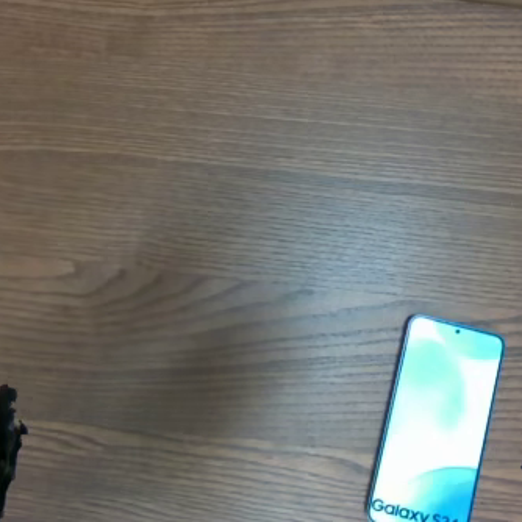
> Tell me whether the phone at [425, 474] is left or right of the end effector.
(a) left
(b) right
(b) right
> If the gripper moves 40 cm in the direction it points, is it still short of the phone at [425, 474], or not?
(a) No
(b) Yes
(a) No
